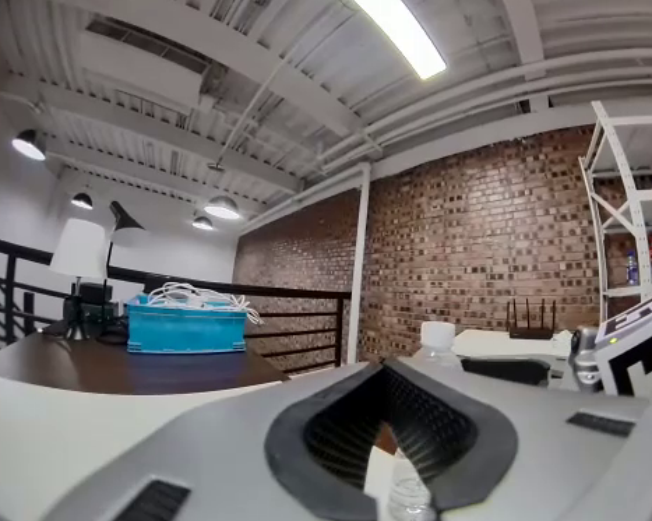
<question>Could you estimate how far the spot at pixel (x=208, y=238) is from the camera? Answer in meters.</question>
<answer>approximately 4.75 m</answer>
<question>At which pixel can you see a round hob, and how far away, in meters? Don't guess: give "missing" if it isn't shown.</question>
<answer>missing</answer>
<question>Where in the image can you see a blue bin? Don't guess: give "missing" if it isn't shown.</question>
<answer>(x=187, y=323)</answer>
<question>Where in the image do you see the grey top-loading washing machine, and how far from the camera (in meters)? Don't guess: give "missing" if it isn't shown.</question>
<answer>missing</answer>
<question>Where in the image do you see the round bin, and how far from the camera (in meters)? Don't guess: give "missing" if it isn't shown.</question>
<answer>missing</answer>
